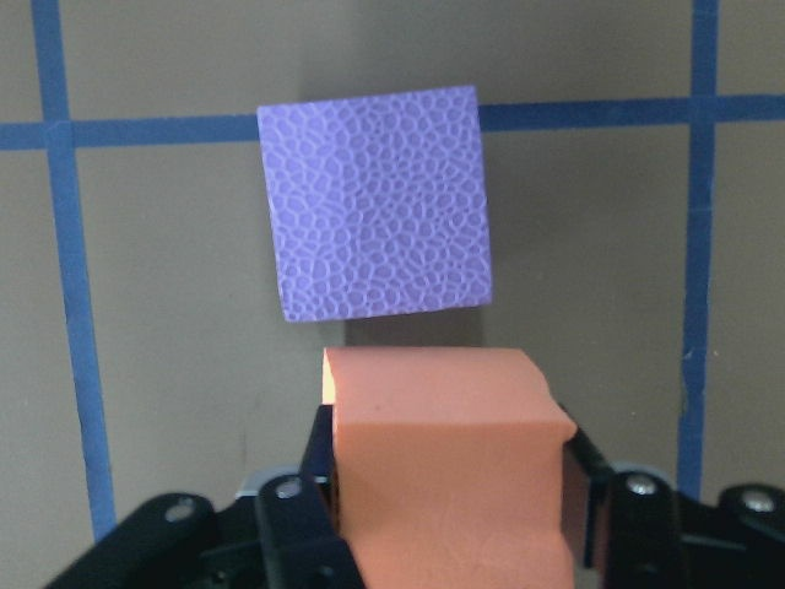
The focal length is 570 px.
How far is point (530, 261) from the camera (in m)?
0.221
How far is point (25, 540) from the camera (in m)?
0.232
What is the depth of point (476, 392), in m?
0.155
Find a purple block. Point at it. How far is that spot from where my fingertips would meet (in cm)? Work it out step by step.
Where the fingertips would meet: at (444, 431), depth: about 15.9 cm
Purple block: at (374, 177), depth: about 15.2 cm
Ahead = object depth - fingertip depth = 15.2 - 15.9 = -0.7 cm
Right of the fingertips: about -1.9 cm
Down from the fingertips: about -6.9 cm
Distance = sqrt(ahead^2 + right^2 + down^2) = sqrt((-0.7)^2 + (-1.9)^2 + (-6.9)^2) = 7.2 cm
